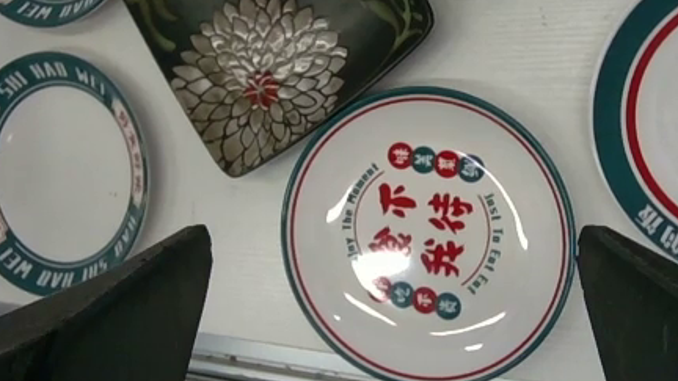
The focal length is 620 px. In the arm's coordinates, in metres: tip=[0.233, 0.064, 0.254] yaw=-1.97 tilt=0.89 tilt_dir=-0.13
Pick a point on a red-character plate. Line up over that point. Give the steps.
Red-character plate: pixel (426, 237)
Spot straight below the gripper: (521, 184)
Gap right in the image ~ -0.064 m
Gap up in the image ~ -0.037 m
Image right, in the arm's axes = (cos(yaw), sin(yaw)) = (cos(-1.97), sin(-1.97)) = (-0.389, -0.921)
Image up, in the arm's axes = (-sin(yaw), cos(yaw)) = (0.921, -0.389)
Move = gap right * image right + gap up * image up = -0.064 * (-0.389, -0.921) + (-0.037) * (0.921, -0.389) = (-0.009, 0.073) m
Target = tip + move = (0.233, 0.064) + (-0.009, 0.073) = (0.224, 0.137) m
Distance to move = sqrt((-0.009)**2 + 0.073**2) = 0.074 m
Lined up already (within 0.02 m)? 0.074 >= 0.02, so no
